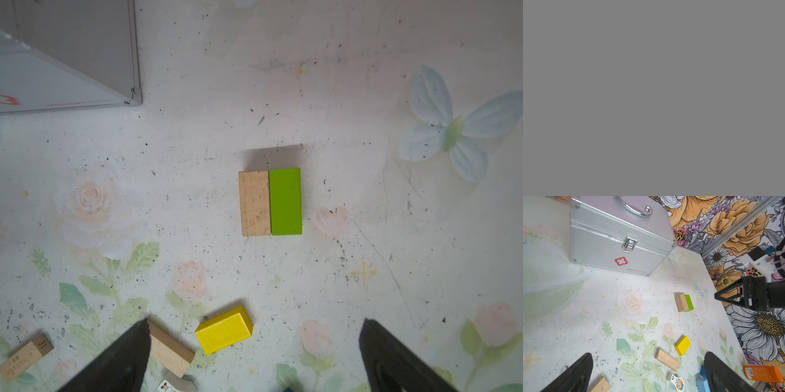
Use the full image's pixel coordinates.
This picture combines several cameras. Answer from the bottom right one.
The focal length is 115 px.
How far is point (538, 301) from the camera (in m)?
0.24
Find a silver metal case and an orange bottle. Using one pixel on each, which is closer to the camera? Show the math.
Silver metal case: pixel (613, 240), depth ≈ 27.2 cm
Orange bottle: pixel (762, 373), depth ≈ 46.3 cm
Comparison: 27.2 < 46.3
Closer to the camera: silver metal case
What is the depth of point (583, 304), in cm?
28.4
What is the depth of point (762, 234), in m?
0.59
